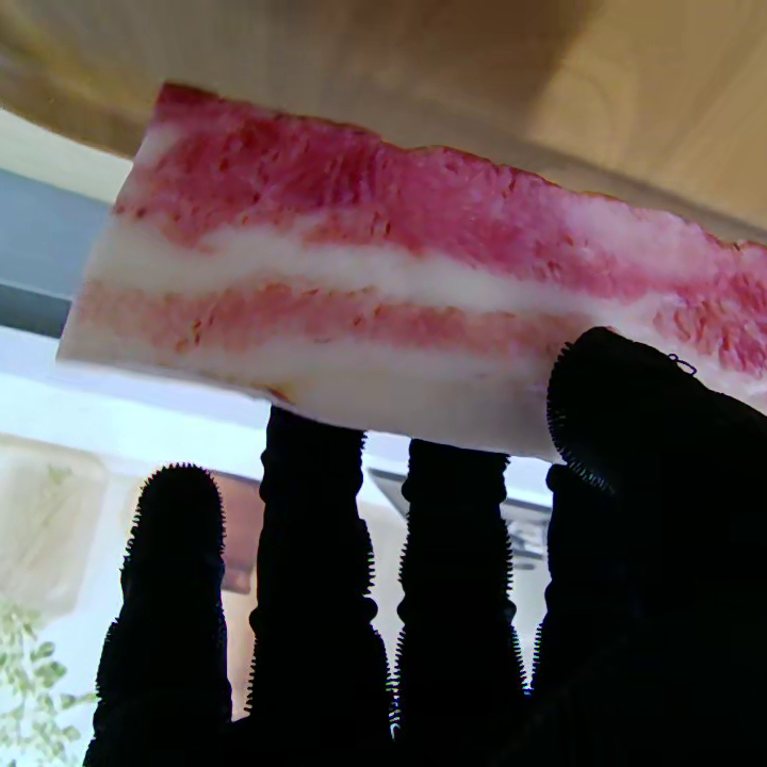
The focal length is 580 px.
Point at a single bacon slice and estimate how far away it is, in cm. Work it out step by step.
Pixel: (449, 278)
Opposite edges: (456, 445), (522, 172)
Span in the image = sqrt((522 - 456)^2 + (445 - 172)^2) = 281 px
True span: about 5.2 cm
Distance = focal length * true span / span in the image = 580 * 5.2 / 281 = 10.7 cm
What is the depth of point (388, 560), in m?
0.347
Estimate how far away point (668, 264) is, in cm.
11.4
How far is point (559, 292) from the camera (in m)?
0.107
